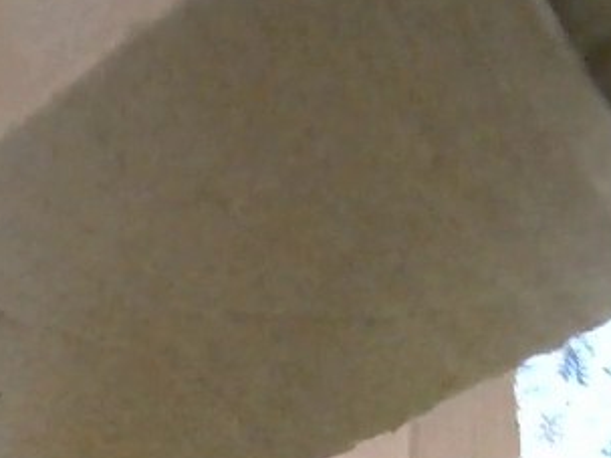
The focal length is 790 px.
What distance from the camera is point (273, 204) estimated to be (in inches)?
2.52

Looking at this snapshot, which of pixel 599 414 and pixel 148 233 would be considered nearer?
pixel 148 233

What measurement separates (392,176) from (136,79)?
0.83 inches

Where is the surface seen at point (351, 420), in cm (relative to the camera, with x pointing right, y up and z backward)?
(0.4, -1.8, -7.4)

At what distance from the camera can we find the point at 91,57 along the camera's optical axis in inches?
2.42

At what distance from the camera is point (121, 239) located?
0.067m

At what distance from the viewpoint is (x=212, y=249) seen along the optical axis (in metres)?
0.066

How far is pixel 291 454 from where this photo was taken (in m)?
0.077

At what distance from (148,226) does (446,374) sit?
30mm

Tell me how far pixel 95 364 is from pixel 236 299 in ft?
0.054

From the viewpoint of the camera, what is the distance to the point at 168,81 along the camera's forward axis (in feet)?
0.198

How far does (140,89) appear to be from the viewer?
0.200 feet

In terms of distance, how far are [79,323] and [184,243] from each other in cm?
1.4

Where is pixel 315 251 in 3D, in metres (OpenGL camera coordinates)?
(0.001, -0.002, -0.066)

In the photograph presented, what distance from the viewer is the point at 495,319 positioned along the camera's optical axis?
0.224 feet

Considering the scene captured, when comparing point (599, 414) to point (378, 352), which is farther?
point (599, 414)

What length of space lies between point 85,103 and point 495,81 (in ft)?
0.102

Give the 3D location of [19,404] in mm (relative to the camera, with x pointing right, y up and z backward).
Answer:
(-29, -18, -77)

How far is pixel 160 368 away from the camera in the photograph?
0.239ft

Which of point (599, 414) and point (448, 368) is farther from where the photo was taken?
point (599, 414)
